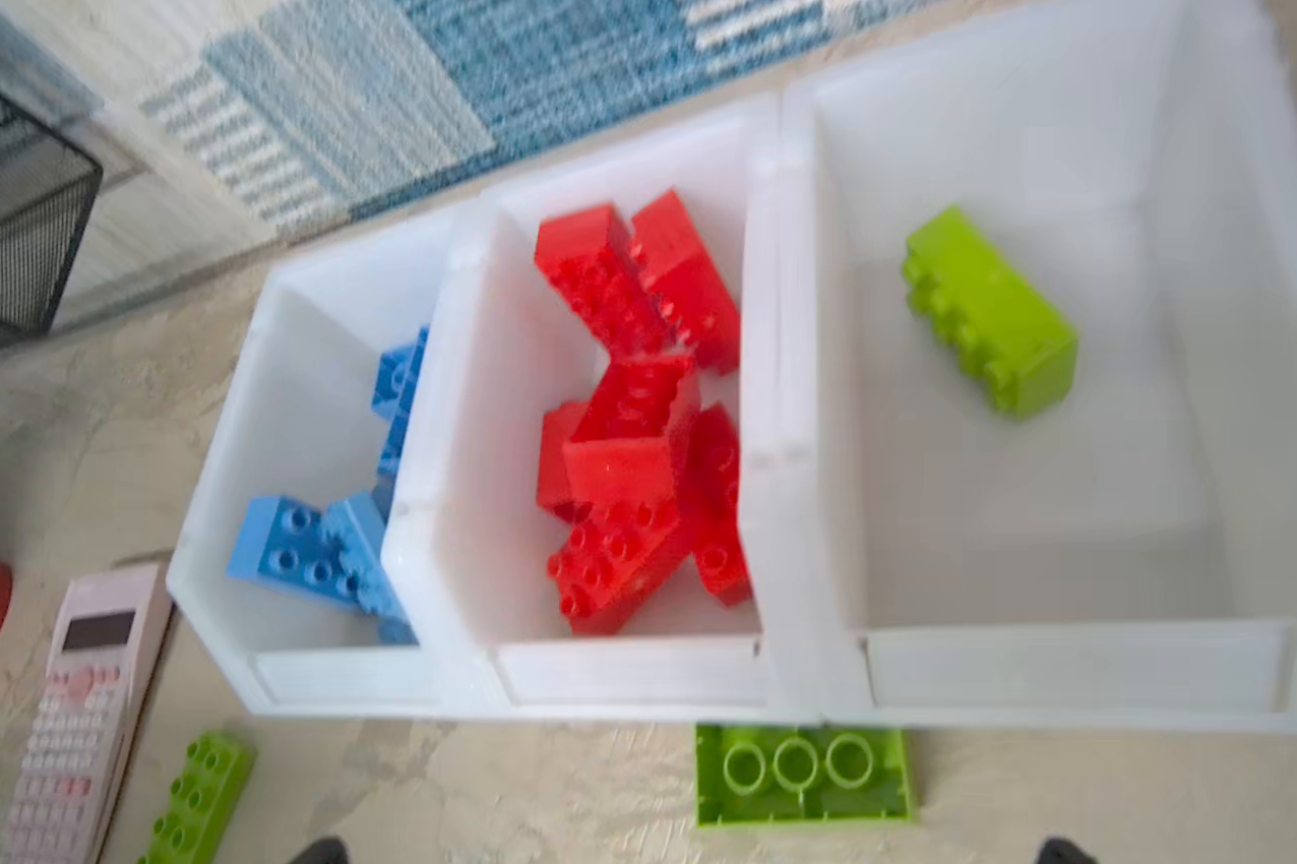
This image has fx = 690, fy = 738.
[request] If the image were rotated 180 degrees, which side of the studs-up green lego near (x=1010, y=337) would the pink calculator near (x=109, y=629) be on, right or left?
[reply] right
[request] If the photo is rotated 180 degrees, on which side of the studs-up green lego near (x=1010, y=337) does the pink calculator near (x=109, y=629) appear, left or right?
[reply] right
[request] Lowering the maximum range of a depth filter until one of the studs-up green lego near (x=1010, y=337) or the pink calculator near (x=109, y=629) is dropped, which goes first?
[reply] the pink calculator
